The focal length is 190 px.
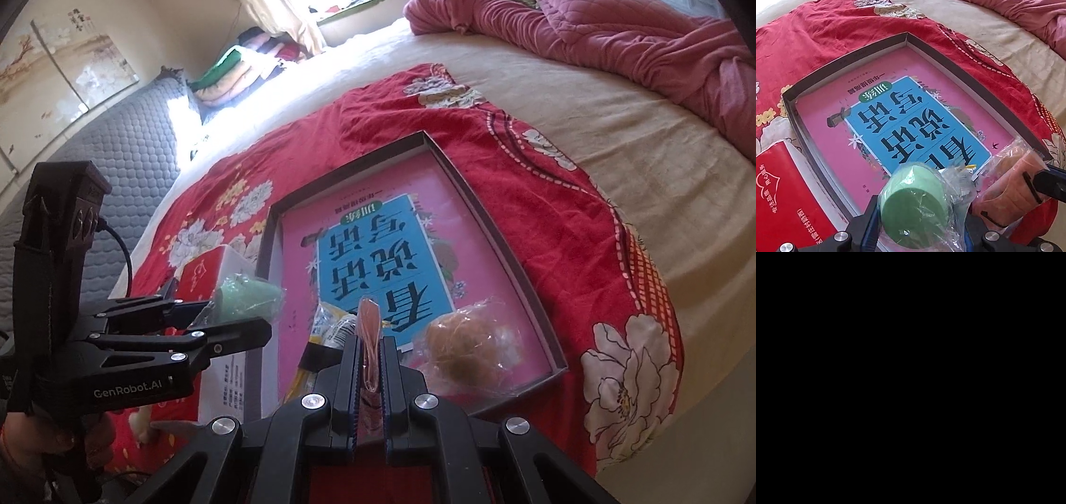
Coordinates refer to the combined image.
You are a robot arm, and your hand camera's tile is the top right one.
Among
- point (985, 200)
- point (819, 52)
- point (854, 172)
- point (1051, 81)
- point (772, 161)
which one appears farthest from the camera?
point (1051, 81)

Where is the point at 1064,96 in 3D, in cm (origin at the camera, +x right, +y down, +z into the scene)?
(34.3, -8.0, 32.1)

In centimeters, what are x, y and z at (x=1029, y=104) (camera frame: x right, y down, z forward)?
(19.6, -4.2, 27.2)

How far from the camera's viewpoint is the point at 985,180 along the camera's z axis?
0.665 feet

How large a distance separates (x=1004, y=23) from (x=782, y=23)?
0.623 meters

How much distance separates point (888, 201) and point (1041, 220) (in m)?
0.220

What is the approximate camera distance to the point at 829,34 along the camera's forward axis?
0.328m

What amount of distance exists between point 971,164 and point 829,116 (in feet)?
0.617

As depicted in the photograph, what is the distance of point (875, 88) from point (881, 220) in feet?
0.653

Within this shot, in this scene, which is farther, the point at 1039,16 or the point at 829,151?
the point at 1039,16

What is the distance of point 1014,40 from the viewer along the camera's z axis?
1.322ft

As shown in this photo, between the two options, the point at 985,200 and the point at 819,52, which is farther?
the point at 819,52

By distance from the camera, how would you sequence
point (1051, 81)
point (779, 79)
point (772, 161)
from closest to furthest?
point (772, 161) < point (779, 79) < point (1051, 81)

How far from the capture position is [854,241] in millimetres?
69

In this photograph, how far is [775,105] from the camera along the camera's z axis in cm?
23.8

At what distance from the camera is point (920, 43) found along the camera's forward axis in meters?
0.291

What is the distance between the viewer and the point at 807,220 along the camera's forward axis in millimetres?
98

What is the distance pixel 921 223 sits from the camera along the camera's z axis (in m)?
0.090

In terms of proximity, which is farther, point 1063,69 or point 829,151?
point 1063,69

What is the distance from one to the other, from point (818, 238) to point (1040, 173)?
6.48 inches

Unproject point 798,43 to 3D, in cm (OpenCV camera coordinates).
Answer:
(-23.5, -18.1, 32.1)

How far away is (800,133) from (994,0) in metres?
0.624

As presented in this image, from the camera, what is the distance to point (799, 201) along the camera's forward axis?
0.104 meters
